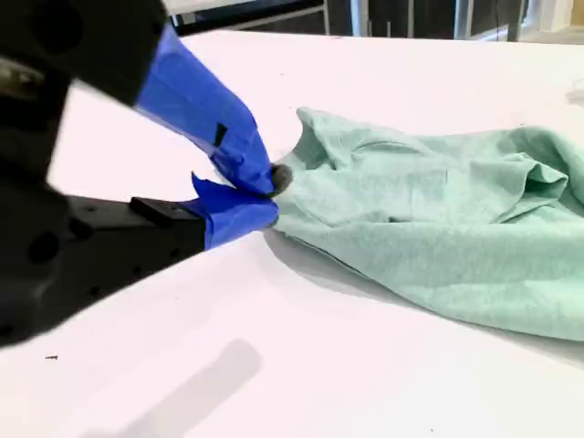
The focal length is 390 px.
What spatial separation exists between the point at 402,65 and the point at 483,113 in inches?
9.23

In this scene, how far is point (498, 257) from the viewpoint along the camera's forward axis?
14.2 centimetres

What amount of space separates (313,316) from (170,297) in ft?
0.218

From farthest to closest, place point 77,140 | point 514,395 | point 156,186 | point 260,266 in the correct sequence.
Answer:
point 77,140 > point 156,186 > point 260,266 > point 514,395

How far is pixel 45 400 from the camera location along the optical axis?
13.8 centimetres

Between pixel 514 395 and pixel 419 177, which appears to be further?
pixel 419 177

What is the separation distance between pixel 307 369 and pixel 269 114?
0.321 m

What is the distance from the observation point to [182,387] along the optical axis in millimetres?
135

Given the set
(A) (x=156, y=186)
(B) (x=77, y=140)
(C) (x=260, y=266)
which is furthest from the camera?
(B) (x=77, y=140)

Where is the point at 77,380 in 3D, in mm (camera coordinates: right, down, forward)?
(-83, 66, 143)

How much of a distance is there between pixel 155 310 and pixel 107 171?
0.195 meters

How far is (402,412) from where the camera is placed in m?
0.118

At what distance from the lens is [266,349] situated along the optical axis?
14.3cm

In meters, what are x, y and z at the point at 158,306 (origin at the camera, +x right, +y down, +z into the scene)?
(-0.066, 0.045, 0.171)

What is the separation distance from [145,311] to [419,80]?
0.399m

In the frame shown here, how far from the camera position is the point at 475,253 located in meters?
0.143

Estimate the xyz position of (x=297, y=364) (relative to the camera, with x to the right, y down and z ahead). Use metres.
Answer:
(-0.005, 0.058, 0.137)

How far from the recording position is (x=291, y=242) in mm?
201

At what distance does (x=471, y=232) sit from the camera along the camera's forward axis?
5.62 inches

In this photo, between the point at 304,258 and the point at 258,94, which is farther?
the point at 258,94

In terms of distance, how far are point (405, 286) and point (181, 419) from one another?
9.1cm

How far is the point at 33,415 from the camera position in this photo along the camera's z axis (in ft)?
0.435

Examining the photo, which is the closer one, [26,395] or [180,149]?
[26,395]
